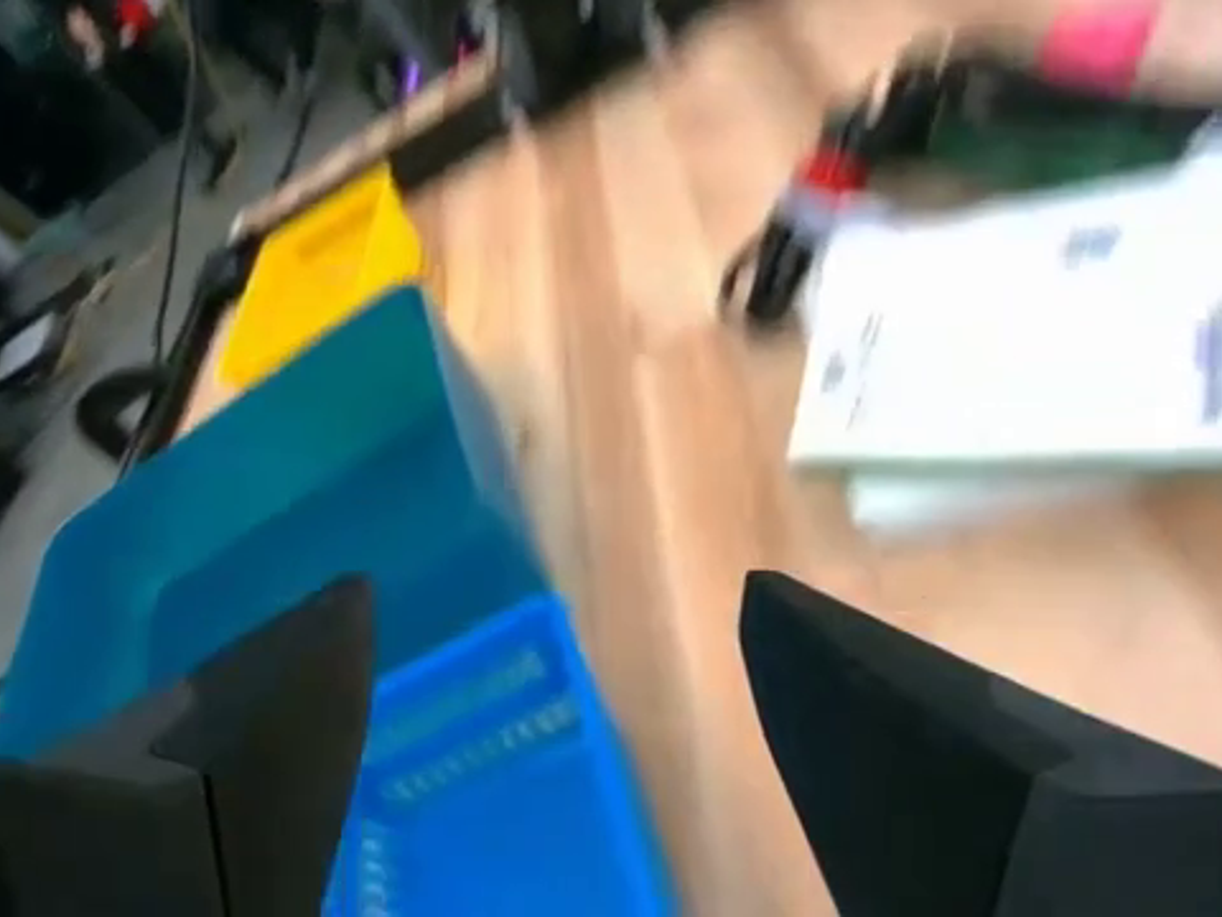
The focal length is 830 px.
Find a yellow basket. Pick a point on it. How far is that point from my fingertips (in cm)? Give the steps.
Where the fingertips would meet: at (566, 612), depth: about 11.0 cm
Yellow basket: at (344, 250), depth: about 59.2 cm
Forward = object depth - fingertip depth = 59.2 - 11.0 = 48.2 cm
Right of the fingertips: about -11.4 cm
Down from the fingertips: about -17.5 cm
Straight-line distance = sqrt(forward^2 + right^2 + down^2) = sqrt(48.2^2 + (-11.4)^2 + (-17.5)^2) = 52.5 cm
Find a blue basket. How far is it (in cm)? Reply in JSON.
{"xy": [497, 818], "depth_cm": 26.9}
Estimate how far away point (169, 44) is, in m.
4.730
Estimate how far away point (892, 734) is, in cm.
7.4
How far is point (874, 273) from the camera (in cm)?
26.9
